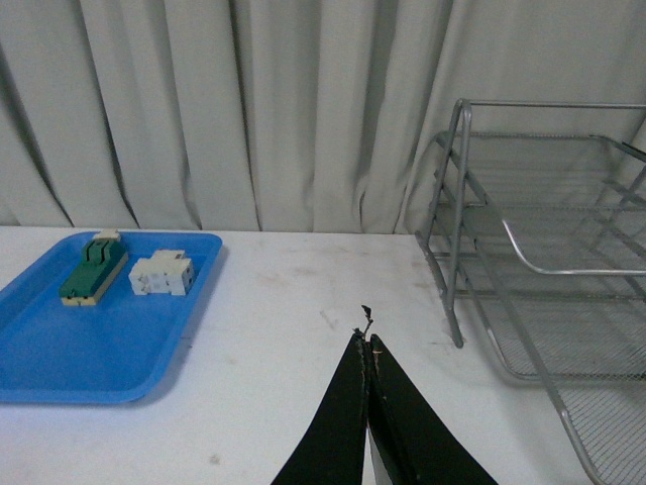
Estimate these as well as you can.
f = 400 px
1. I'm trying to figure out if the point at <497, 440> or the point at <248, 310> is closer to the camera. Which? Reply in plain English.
Between the point at <497, 440> and the point at <248, 310>, the one that comes first in depth is the point at <497, 440>.
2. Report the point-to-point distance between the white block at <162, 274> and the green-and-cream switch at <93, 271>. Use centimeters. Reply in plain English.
The white block at <162, 274> and the green-and-cream switch at <93, 271> sit about 11.2 centimeters from each other.
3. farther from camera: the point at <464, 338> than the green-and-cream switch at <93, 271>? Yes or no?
No.
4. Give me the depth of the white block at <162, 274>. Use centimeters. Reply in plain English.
By my estimate, the white block at <162, 274> is 58.2 centimeters from the camera.
